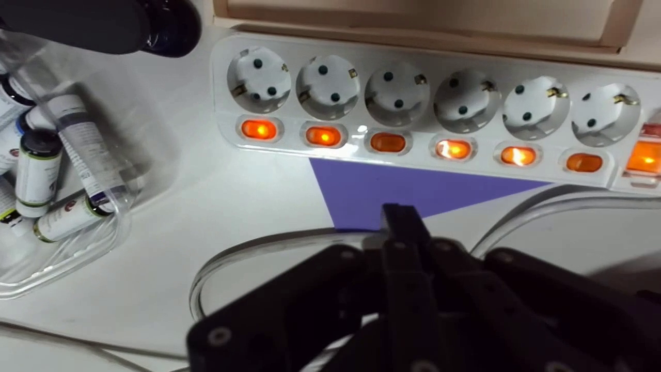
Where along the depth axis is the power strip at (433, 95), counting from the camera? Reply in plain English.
I'd say 23.0 centimeters.
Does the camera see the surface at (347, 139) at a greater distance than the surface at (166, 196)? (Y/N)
N
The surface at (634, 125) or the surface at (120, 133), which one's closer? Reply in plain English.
The closer one is the surface at (634, 125).
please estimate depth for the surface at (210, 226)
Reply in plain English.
32.0 centimeters from the camera.
